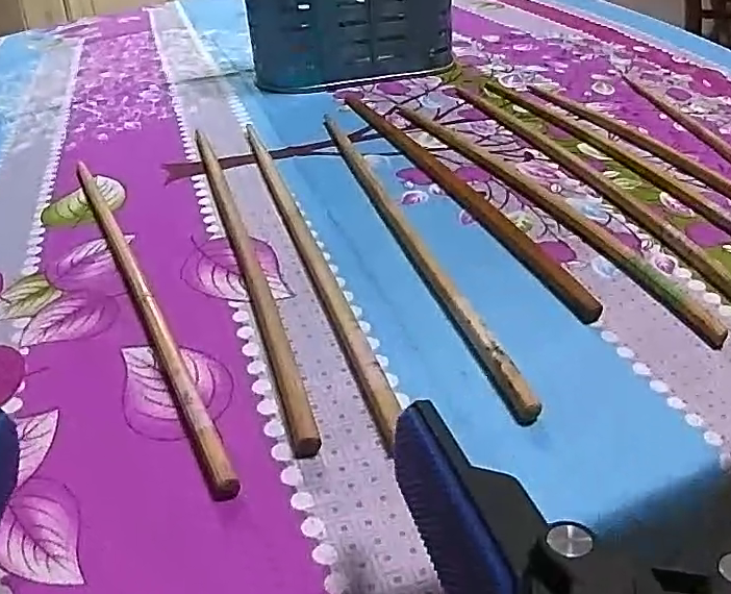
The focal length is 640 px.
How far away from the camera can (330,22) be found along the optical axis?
387mm

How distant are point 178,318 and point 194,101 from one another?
239 millimetres

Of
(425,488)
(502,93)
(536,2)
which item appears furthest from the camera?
(536,2)

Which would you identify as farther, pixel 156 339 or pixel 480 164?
pixel 480 164

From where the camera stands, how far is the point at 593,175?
0.961 feet

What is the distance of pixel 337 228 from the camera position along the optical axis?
0.873 feet

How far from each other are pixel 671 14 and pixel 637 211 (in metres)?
1.981

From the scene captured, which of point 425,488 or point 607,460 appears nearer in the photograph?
point 425,488

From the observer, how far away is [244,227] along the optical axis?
26.9 cm

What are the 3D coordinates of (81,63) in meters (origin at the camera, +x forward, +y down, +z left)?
(0.523, -0.218, 0.257)

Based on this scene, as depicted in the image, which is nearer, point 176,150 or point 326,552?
point 326,552

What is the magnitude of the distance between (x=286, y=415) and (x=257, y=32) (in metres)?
0.303

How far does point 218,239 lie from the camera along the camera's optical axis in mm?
263

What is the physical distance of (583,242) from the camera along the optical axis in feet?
0.840

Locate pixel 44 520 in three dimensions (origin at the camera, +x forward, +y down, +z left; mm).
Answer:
(148, 62, 82)

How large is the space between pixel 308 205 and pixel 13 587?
7.89 inches

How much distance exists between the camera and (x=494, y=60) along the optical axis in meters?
0.461

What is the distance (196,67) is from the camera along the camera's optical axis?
1.551ft

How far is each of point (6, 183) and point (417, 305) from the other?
0.242 metres

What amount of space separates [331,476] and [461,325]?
0.072m

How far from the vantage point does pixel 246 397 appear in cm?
18.9

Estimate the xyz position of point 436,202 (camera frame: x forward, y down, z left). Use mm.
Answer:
(285, -41, -33)

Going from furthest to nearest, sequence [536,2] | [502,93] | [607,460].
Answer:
[536,2] → [502,93] → [607,460]
